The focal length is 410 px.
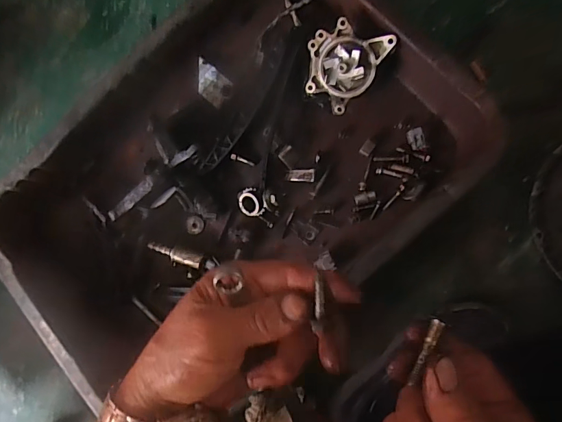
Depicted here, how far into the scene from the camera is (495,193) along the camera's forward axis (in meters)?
0.578

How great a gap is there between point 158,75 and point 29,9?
1.027 ft

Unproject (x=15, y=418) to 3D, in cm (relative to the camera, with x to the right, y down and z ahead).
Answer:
(-42.8, 33.5, 66.6)

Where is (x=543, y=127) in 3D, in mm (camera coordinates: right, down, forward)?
(356, -114, 561)

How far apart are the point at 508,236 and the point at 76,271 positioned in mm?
635

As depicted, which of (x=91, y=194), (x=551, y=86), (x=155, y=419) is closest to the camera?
(x=155, y=419)

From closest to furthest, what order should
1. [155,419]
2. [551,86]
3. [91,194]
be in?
[155,419] → [551,86] → [91,194]

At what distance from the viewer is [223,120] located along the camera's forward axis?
0.615 meters

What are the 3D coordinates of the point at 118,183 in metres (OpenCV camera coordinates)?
(-0.263, -0.045, 0.668)

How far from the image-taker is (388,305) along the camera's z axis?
0.605m

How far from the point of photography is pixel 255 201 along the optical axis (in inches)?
23.81

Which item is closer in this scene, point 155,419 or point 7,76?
point 155,419

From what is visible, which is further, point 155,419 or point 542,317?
point 542,317

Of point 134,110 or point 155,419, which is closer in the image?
point 155,419

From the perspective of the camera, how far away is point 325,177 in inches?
23.90

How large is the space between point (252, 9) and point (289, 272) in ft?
1.702

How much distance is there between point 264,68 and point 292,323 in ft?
1.471

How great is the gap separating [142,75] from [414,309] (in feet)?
1.673

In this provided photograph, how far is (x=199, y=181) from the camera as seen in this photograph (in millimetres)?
623

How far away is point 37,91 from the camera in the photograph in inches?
27.04

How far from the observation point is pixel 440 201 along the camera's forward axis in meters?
0.513

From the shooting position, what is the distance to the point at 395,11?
61.7cm

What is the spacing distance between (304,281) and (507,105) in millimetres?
513
